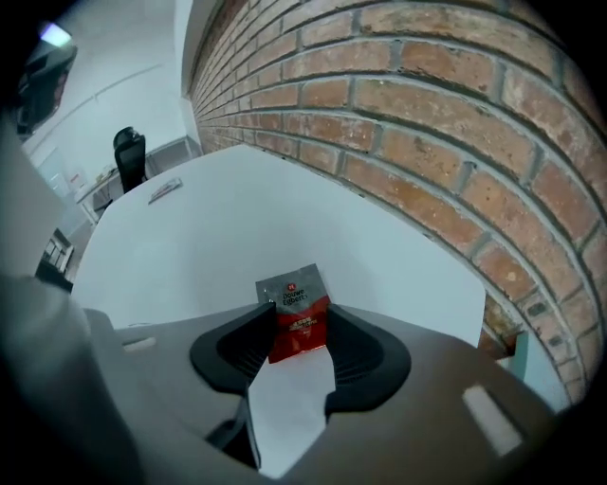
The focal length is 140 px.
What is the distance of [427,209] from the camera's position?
0.481ft

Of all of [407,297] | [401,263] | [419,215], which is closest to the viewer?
[407,297]

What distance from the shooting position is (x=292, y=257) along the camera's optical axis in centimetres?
14.0

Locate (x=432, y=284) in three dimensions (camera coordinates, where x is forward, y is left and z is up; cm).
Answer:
(11.2, -13.0, -4.6)

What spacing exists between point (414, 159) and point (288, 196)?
0.583 ft

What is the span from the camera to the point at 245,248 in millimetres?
146

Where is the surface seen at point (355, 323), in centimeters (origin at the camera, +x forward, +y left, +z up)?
(6.6, -2.7, -4.4)

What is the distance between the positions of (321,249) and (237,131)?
0.634 m

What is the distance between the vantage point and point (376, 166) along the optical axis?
17.5cm

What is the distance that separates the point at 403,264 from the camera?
130 millimetres

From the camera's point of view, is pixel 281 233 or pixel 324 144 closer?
pixel 281 233

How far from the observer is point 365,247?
14.6 centimetres

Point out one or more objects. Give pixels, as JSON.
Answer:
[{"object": "red-and-grey packet", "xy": [292, 292]}]

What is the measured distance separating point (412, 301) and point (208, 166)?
0.500 meters

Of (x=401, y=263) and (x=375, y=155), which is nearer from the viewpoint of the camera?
(x=401, y=263)

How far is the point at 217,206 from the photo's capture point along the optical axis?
200 millimetres

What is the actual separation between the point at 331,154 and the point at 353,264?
0.194 meters

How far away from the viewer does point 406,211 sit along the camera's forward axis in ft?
0.561
